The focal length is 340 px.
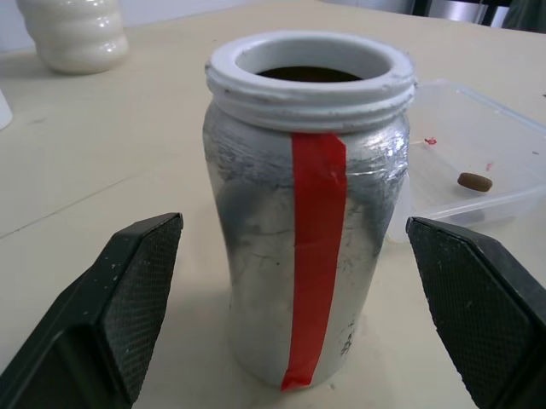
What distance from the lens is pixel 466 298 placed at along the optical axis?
0.072 meters

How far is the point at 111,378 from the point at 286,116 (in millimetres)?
58

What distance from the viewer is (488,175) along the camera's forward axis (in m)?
0.231

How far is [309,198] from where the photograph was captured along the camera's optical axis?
2.63 inches

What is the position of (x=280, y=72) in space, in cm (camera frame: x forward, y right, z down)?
(8.6, 0.2, -3.5)

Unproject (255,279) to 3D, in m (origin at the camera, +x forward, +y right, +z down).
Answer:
(0.089, -0.004, 0.019)

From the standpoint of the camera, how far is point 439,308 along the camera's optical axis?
82 mm

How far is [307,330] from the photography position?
97mm

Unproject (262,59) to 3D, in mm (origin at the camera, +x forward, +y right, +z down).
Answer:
(82, -2, -36)

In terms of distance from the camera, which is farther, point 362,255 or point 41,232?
point 41,232

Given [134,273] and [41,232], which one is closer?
[134,273]

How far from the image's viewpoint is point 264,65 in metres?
0.083

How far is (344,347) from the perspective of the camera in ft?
0.378

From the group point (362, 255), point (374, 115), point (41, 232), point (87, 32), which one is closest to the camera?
point (374, 115)

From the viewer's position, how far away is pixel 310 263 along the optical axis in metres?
0.079

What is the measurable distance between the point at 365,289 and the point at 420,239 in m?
0.022

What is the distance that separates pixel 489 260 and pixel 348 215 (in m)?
0.030

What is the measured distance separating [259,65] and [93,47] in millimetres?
390

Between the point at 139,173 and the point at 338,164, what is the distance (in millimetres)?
198

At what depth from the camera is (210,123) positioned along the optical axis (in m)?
0.073

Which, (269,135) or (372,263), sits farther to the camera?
(372,263)

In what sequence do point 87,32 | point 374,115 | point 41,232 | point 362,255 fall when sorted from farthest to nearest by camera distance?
point 87,32, point 41,232, point 362,255, point 374,115

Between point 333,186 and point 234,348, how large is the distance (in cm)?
8.6
